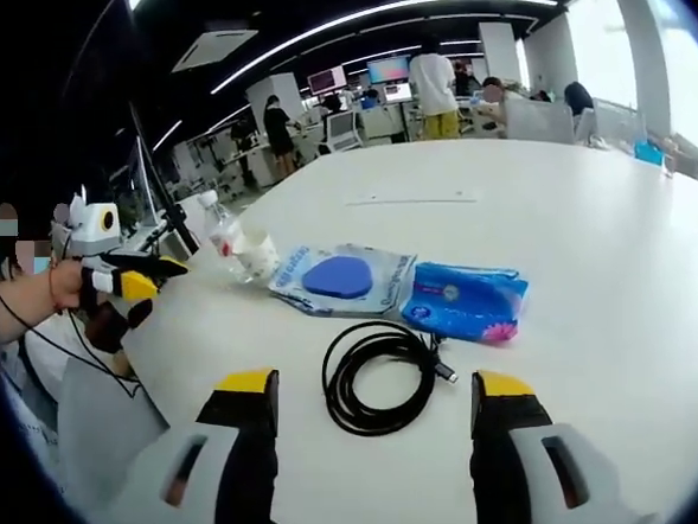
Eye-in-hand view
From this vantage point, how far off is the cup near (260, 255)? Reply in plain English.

Looks like 36.8 centimetres.

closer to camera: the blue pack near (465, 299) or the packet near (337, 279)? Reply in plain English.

I'd say the blue pack.

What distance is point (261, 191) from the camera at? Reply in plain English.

Its depth is about 418.2 centimetres.

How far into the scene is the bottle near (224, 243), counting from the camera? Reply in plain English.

Close to 39.1 centimetres.

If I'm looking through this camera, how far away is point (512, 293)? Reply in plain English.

It's roughly 22.5 centimetres from the lens.

